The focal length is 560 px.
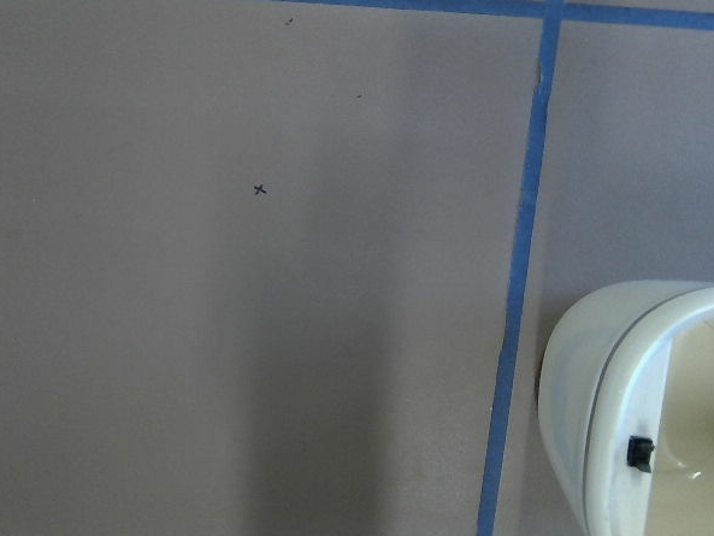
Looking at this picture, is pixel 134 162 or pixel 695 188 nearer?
pixel 695 188

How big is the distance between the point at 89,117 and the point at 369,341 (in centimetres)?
23.7

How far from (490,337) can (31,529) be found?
0.34m

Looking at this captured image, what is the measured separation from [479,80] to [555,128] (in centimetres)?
5.4

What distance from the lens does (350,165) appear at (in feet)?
1.15

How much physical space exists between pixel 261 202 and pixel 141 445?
181mm

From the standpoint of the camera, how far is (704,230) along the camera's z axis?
0.33 metres

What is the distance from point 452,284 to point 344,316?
70 millimetres

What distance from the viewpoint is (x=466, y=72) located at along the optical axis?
341mm

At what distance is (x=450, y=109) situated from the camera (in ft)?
1.12

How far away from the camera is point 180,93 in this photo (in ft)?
1.19

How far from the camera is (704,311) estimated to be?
0.20 meters

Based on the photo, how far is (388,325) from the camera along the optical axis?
0.35 metres

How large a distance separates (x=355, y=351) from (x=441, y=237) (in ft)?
0.29

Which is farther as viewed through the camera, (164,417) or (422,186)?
(164,417)

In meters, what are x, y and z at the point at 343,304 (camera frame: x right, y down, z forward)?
(-0.008, 0.023, 0.354)

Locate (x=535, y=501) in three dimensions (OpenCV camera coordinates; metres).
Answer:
(0.110, 0.144, 0.343)

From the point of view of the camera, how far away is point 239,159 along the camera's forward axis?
359 millimetres

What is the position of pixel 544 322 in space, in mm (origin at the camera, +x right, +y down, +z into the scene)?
(115, 33, 339)

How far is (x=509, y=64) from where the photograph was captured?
0.34 meters

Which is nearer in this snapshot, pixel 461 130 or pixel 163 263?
pixel 461 130
